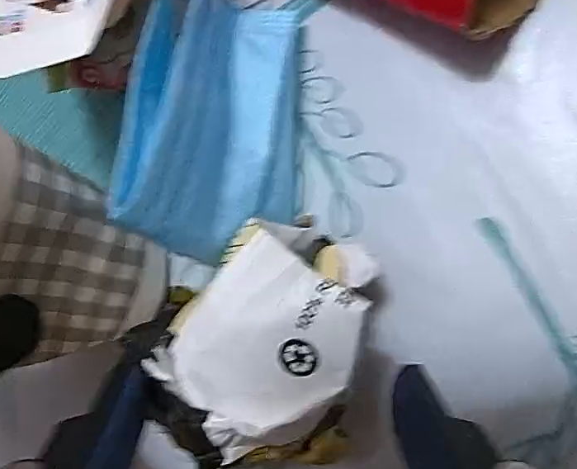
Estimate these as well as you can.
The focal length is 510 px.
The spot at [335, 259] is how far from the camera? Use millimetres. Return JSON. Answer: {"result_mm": 129}
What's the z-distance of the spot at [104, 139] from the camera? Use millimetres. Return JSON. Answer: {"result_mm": 191}
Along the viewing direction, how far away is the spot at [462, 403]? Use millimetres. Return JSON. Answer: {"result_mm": 117}
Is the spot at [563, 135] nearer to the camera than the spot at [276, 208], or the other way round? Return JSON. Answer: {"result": "spot at [563, 135]"}
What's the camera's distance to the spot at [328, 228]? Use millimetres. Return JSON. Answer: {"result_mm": 139}
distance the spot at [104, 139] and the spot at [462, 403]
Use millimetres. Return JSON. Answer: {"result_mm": 160}
